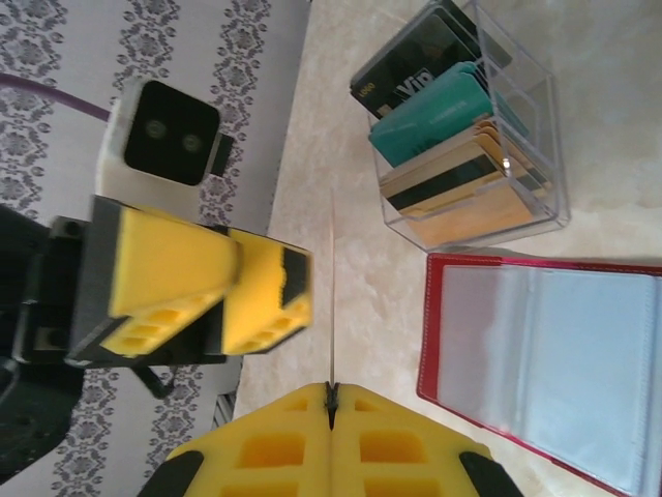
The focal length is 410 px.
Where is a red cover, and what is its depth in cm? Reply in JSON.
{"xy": [438, 261], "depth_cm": 29.3}
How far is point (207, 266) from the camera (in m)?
0.126
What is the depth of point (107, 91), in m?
0.573
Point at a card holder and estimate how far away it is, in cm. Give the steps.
Pixel: (550, 352)
Edge pixels: (548, 453), (556, 269)
Size in pixels = sqrt((556 - 548)^2 + (453 - 269)^2) = 184 px
Actual size: about 9.4 cm
Distance = focal length * actual size / size in pixels = 410 * 9.4 / 184 = 20.9 cm
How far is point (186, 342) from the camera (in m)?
0.187
